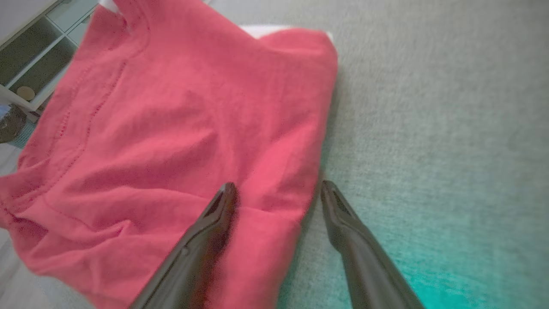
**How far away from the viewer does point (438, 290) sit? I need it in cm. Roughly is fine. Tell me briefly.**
Roughly 8 centimeters from the viewpoint.

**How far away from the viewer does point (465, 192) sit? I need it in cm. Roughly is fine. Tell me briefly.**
Roughly 9 centimeters from the viewpoint.

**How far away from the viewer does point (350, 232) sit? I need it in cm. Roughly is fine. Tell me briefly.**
Roughly 8 centimeters from the viewpoint.

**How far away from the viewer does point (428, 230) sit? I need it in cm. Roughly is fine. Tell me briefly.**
Roughly 9 centimeters from the viewpoint.

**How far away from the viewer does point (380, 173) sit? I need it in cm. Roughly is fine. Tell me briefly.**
Roughly 10 centimeters from the viewpoint.

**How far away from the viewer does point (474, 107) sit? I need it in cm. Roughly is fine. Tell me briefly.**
Roughly 10 centimeters from the viewpoint.

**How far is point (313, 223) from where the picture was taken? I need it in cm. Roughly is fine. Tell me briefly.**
Roughly 11 centimeters from the viewpoint.

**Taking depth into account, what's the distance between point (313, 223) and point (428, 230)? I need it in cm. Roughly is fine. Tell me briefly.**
Straight line: 5 centimeters.

